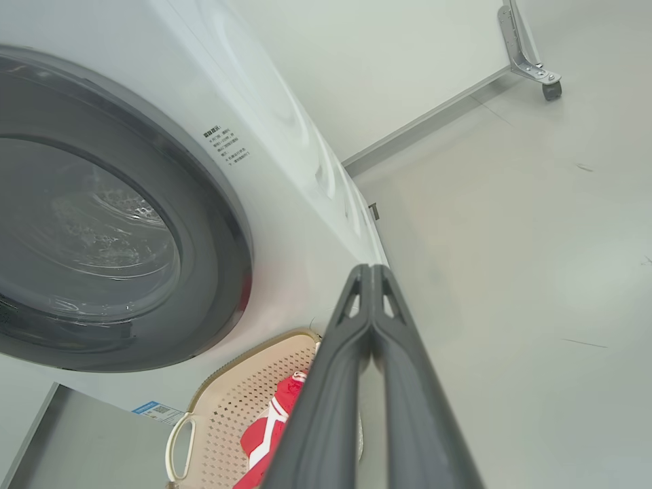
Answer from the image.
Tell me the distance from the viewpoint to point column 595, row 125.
68.7 centimetres
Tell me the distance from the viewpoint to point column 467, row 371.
49.5 centimetres
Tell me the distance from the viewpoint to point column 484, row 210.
70.9 centimetres
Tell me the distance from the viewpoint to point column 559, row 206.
60.5 centimetres
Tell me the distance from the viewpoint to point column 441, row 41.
80.7 centimetres
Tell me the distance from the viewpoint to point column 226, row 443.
52.9 centimetres
